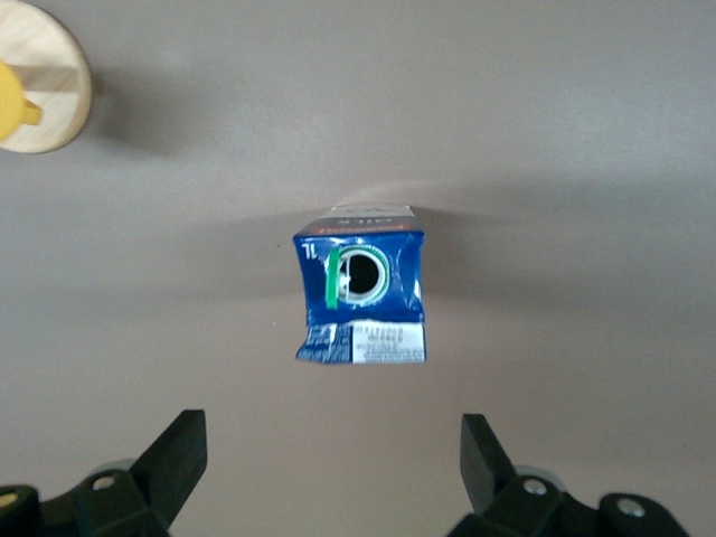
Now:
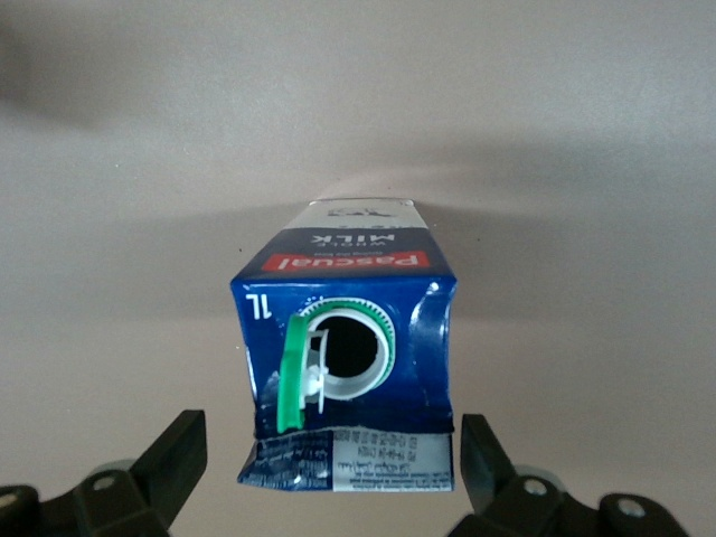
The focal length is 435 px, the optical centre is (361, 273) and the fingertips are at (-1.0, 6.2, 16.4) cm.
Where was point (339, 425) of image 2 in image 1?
[357, 319]
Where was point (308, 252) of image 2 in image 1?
[336, 226]
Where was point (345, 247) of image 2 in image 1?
[359, 224]
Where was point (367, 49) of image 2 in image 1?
[373, 96]
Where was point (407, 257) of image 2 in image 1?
[397, 226]
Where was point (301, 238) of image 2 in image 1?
[331, 221]
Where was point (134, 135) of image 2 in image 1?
[202, 161]
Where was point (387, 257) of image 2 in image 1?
[385, 226]
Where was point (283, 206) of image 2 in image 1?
[311, 211]
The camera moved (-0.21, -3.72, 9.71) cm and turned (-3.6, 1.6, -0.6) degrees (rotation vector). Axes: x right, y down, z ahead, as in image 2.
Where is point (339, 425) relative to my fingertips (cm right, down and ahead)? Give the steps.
Same point in image 1: (357, 319)
Lens distortion: small
With the camera's turn undone = (357, 319) rotated by (3.6, -1.6, 0.6) degrees = (345, 291)
Disparity in y = 291 − 425 = -134 px
Pixels from centre = 291 − 273 = 18 px
Depth = (focal length × move down − pixels from centre × move ahead) / disparity = (435 × (-3.72) − 18 × 9.71) / (-134) = (-1618.2 − 174.78) / (-134) = -1792.98 / (-134) = 13.4 cm
Right of the camera = (x − centre x) × depth / focal length = (339 − 361) × 13.4 / 435 = -0.7 cm
Down from the camera = (y − centre y) × depth / focal length = (425 − 273) × 13.4 / 435 = 4.7 cm
From the fingertips = (right, down, depth) − fingertips = (-0.7, 4.7, 13.4) − (-1.0, 6.2, 16.4) = (0.3, -1.5, -3.0) cm
Is that point where the fingertips would close? maybe
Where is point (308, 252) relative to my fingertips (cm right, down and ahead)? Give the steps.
Same point in image 1: (336, 226)
Lens distortion: small
With the camera's turn undone = (336, 226) rotated by (3.6, -1.6, 0.6) degrees = (324, 198)
Disparity in y = 198 − 252 = -54 px
Pixels from centre = 198 − 273 = -75 px
Depth = (focal length × move down − pixels from centre × move ahead) / disparity = (435 × (-3.72) − (-75) × 9.71) / (-54) = (-1618.2 − (-728.25)) / (-54) = -889.95 / (-54) = 16.5 cm
Right of the camera = (x − centre x) × depth / focal length = (308 − 361) × 16.5 / 435 = -2.0 cm
Down from the camera = (y − centre y) × depth / focal length = (252 − 273) × 16.5 / 435 = -0.8 cm
From the fingertips = (right, down, depth) − fingertips = (-2.0, -0.8, 16.5) − (-1.0, 6.2, 16.4) = (-1.0, -7.0, 0.1) cm
Is that point where the fingertips would close? no
